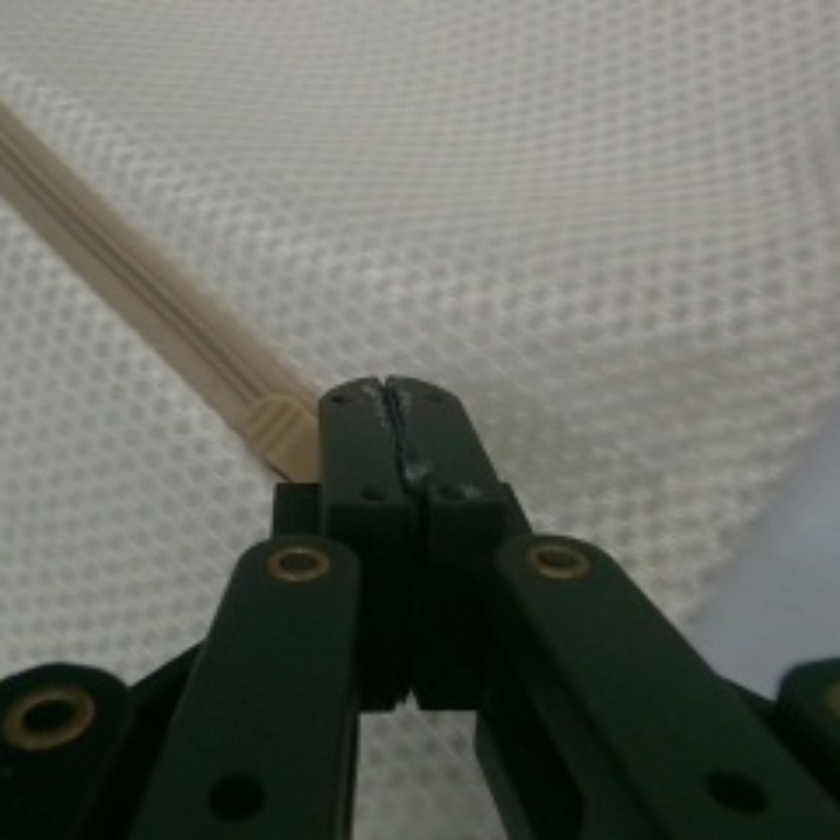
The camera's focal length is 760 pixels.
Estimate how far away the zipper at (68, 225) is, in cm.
14.7
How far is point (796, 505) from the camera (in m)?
0.10
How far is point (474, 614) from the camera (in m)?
0.08
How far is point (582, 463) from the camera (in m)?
0.10
